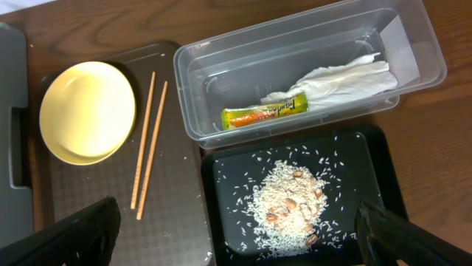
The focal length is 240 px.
from the fingertips, is the white napkin located at [335, 85] under 480 millimeters away
Return a boolean.
=> True
How do I reposition the tool tip sideways and up or down so it's aimed at the brown tray located at [164, 239]?
=> 114 millimeters to the left and 250 millimeters down to line up with the brown tray located at [164, 239].
Looking down the gripper's axis, how far ahead of the tips is the brown tray located at [164, 239]?
=> Close to 208 millimeters.
Side offset from my fingertips to the black tray located at [366, 174]?
=> Roughly 199 millimeters to the right for the black tray located at [366, 174].
Sideways move to line up with the green-and-orange wrapper located at [237, 117], please.
=> Should be 3 millimeters to the right.
How far does the TCP still need to travel forward to reach the level of the green-and-orange wrapper located at [237, 117]?
=> Roughly 275 millimeters.
